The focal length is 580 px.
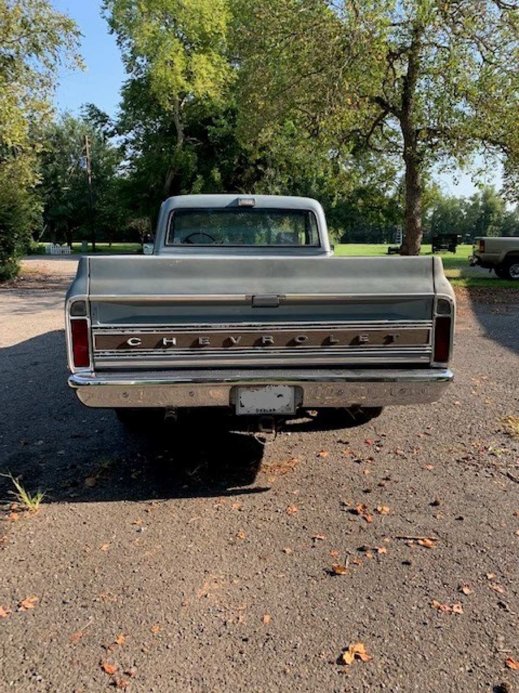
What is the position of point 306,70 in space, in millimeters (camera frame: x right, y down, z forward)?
(1111, -6478, 13492)

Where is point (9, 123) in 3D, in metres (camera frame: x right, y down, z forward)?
(-6.77, -6.01, 15.55)

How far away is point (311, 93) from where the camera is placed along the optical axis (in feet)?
45.2

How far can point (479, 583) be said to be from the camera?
112 inches

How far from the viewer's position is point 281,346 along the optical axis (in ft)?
11.7

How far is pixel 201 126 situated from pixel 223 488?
29.2m

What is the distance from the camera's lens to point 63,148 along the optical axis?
5612cm

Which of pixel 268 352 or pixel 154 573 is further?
pixel 268 352

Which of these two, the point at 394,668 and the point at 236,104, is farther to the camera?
the point at 236,104

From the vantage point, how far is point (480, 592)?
277 cm

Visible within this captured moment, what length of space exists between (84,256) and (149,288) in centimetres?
57

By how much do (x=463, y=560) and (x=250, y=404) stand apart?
1.48 metres

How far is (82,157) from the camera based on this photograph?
51125 mm

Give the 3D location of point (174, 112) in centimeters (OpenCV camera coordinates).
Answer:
(-438, -1198, 2952)

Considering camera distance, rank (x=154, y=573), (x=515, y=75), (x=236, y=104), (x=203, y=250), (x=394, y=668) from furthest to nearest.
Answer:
(x=236, y=104)
(x=515, y=75)
(x=203, y=250)
(x=154, y=573)
(x=394, y=668)

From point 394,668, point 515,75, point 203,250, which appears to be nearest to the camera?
point 394,668

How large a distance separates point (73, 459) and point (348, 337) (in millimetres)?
2320

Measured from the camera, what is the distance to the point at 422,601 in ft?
8.89

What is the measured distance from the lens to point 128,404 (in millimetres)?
3445

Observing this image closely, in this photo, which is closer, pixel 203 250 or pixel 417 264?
pixel 417 264

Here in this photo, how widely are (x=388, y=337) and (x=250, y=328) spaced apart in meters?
0.88

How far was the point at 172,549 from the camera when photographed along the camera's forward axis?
3162 mm

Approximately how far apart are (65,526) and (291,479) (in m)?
1.54
